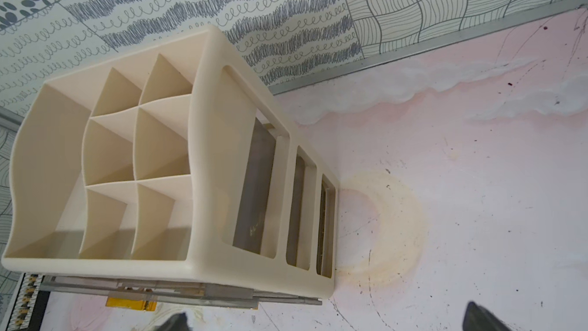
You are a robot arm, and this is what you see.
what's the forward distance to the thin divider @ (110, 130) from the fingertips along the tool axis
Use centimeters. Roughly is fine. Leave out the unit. 18
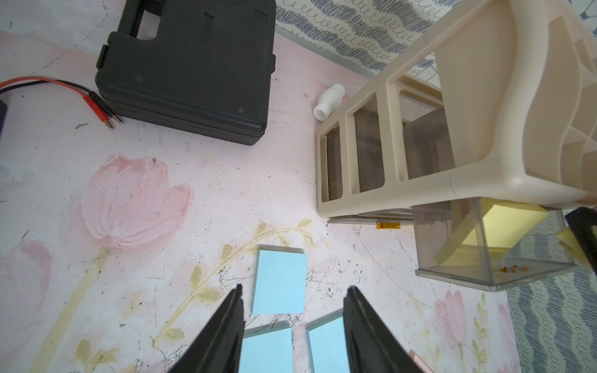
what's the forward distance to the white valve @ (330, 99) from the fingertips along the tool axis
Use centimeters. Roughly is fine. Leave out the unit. 35
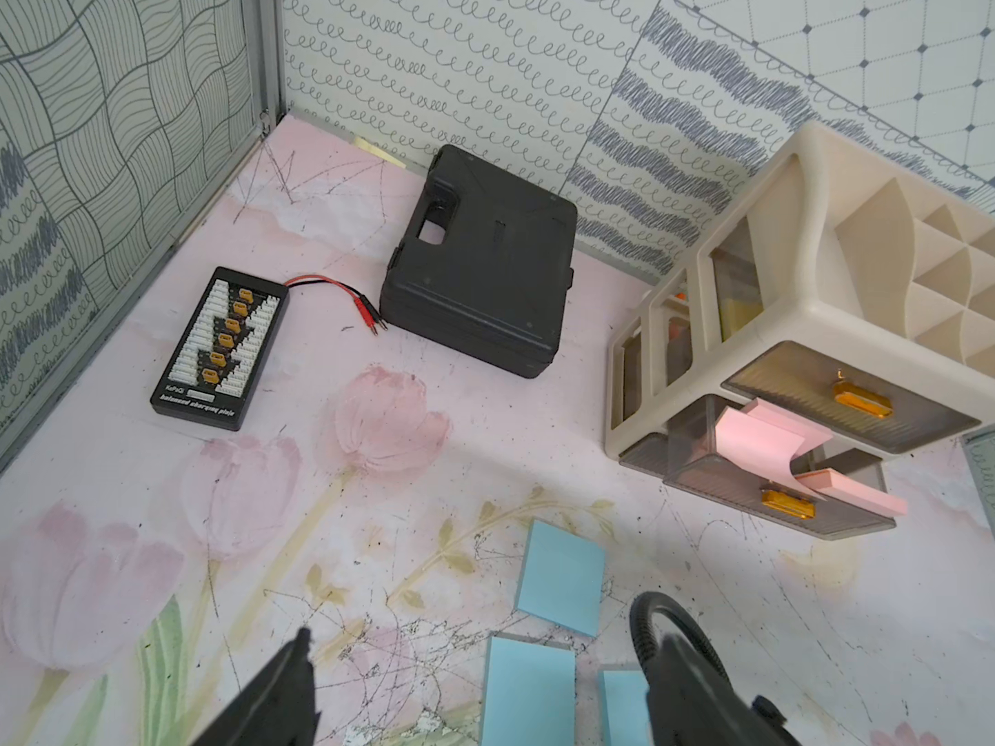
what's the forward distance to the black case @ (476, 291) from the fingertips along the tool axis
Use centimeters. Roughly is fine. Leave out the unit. 40
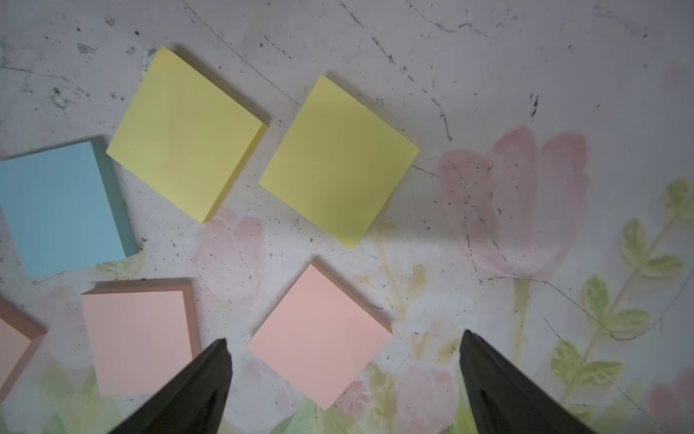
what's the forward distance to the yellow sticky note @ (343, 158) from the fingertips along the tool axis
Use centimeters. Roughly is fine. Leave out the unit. 9
